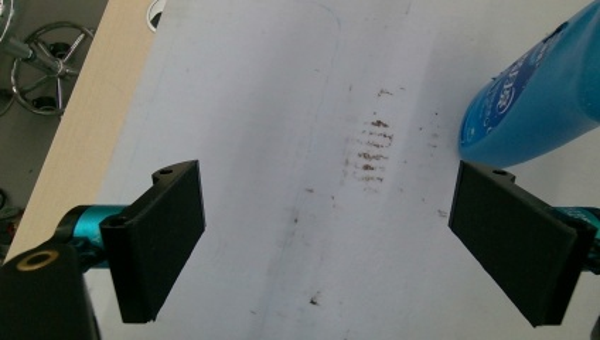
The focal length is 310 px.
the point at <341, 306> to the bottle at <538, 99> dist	0.22 metres.
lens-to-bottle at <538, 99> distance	0.19 metres.
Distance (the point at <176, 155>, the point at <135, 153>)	0.05 metres.
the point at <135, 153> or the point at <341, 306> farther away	The point at <135, 153>.
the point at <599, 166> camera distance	0.28 metres.
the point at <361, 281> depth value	0.28 metres.
